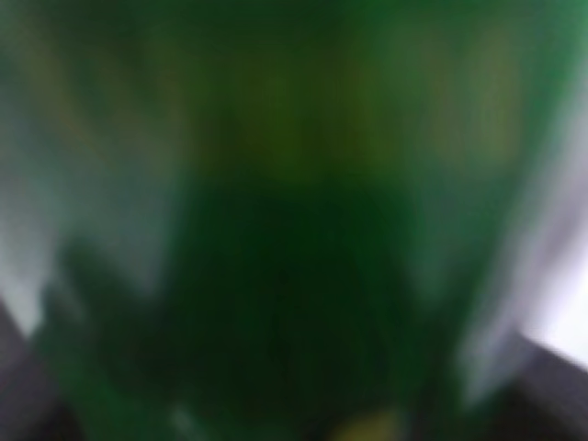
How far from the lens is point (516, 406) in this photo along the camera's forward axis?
6.5 cm

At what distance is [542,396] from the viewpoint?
0.066 meters

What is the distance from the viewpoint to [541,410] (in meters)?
0.063
